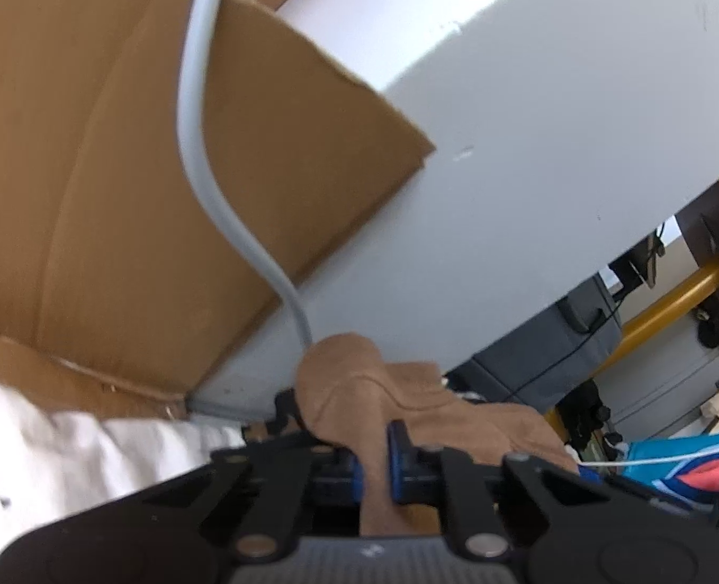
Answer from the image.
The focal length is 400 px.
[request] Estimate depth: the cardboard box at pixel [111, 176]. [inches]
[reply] 4.9
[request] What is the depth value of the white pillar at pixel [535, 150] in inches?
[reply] 7.2
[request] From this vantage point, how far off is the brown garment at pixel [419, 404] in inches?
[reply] 6.4
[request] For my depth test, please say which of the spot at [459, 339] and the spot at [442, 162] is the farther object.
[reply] spot at [459, 339]
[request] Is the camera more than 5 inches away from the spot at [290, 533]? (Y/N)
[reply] N
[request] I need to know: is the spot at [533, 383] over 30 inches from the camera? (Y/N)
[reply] N
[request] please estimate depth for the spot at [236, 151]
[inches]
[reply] 5.2
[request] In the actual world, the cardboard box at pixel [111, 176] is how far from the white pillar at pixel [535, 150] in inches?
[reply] 7.8
